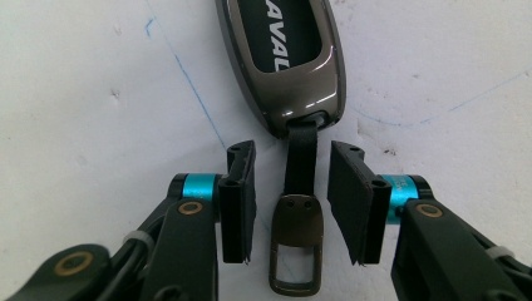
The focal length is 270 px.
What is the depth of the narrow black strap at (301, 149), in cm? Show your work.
True size ~ 2.8 cm
Edge pixels: (298, 193), (304, 123)
Size in pixels = sqrt((304 - 298)**2 + (193 - 123)**2) = 70 px
Depth = focal length * true size / size in pixels = 270 * 2.8 / 70 = 10.8 cm
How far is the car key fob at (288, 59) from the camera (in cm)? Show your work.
True size ~ 4.0 cm
Edge pixels: (234, 72), (341, 47)
Size in pixels = sqrt((341 - 234)**2 + (72 - 47)**2) = 110 px
Depth = focal length * true size / size in pixels = 270 * 4.0 / 110 = 9.8 cm
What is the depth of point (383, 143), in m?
0.12
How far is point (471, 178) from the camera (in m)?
0.11
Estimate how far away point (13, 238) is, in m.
0.13
